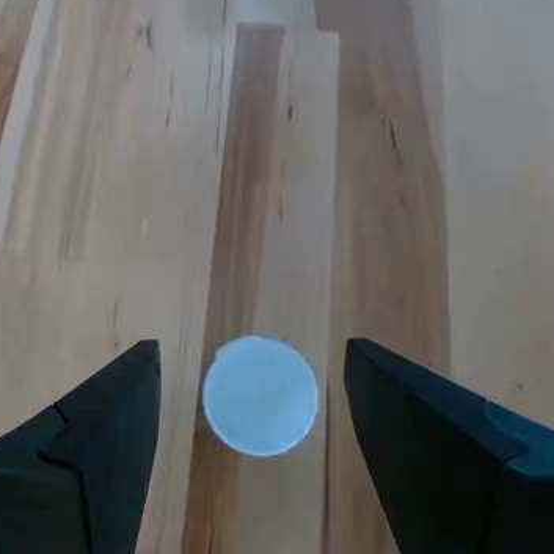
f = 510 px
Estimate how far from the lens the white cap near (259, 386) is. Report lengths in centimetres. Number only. 11.5
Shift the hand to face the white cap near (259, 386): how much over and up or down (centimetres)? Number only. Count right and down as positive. [0.0, 0.9]
